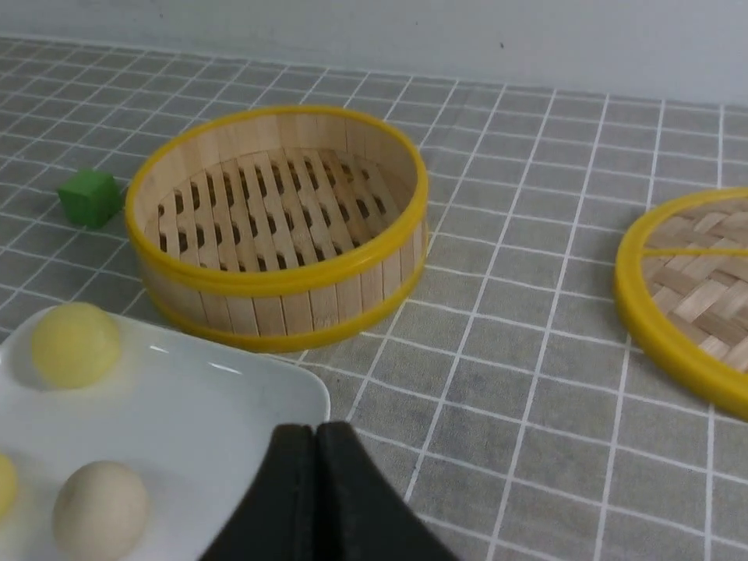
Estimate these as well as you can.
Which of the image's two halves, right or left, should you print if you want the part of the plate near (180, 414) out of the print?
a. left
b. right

b

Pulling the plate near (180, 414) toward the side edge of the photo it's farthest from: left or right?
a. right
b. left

a

